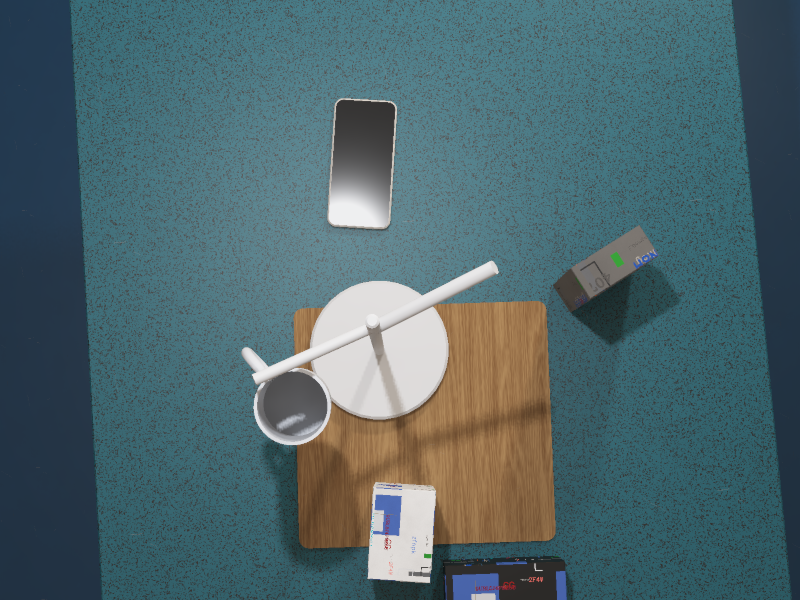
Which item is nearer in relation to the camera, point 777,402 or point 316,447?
point 316,447

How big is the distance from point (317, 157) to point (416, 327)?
233 mm

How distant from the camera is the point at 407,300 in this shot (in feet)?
5.291

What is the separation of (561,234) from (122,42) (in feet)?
1.857

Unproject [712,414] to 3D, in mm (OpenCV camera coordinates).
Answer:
(361, 132, 1617)

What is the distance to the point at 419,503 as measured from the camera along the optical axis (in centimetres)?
145.5

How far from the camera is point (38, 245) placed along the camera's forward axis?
2.521 metres

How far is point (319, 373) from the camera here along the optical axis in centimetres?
160.5

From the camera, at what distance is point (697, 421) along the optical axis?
1617 millimetres

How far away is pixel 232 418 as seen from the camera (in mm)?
1617

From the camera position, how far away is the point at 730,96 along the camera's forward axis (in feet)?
5.421

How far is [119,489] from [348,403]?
0.924 ft

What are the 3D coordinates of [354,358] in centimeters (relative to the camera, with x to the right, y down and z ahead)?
(-5.2, 6.7, 160.7)

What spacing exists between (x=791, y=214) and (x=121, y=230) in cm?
136.4

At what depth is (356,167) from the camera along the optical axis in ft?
5.367

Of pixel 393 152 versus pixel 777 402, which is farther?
pixel 777 402
